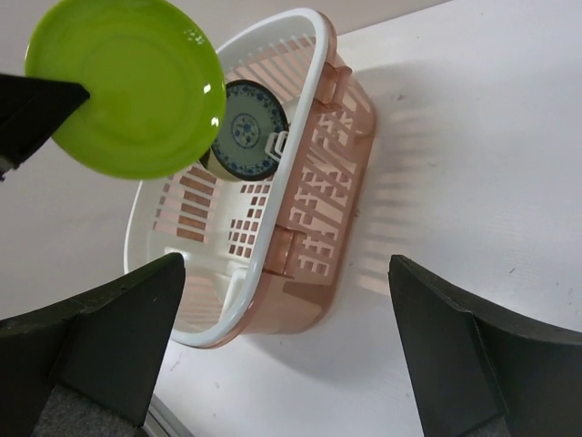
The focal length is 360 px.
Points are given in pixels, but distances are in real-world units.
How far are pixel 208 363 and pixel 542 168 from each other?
1.722ft

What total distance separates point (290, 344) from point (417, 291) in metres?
0.394

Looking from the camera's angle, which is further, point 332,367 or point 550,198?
point 332,367

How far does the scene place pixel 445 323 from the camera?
91 mm

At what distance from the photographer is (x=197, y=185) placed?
61.9cm

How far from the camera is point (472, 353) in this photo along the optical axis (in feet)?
0.254

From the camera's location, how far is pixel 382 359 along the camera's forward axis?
1.270ft

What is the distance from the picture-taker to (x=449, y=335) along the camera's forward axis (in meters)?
0.089

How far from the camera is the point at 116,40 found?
29.0 centimetres

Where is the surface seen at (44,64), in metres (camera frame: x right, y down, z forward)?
(-0.190, -0.113, 0.263)

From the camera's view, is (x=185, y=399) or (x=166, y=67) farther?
(x=185, y=399)

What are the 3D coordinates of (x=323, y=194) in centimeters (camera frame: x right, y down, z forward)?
(2.7, -2.4, 39.9)

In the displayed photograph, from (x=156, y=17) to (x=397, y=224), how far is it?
323 mm

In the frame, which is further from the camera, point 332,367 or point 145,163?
point 332,367

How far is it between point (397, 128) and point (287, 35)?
7.40 inches

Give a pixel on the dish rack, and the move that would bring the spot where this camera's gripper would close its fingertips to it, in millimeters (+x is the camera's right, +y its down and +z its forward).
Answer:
[356, 137], offset (78, -117, 296)

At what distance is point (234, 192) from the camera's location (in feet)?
2.134

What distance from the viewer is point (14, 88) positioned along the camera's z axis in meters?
0.247
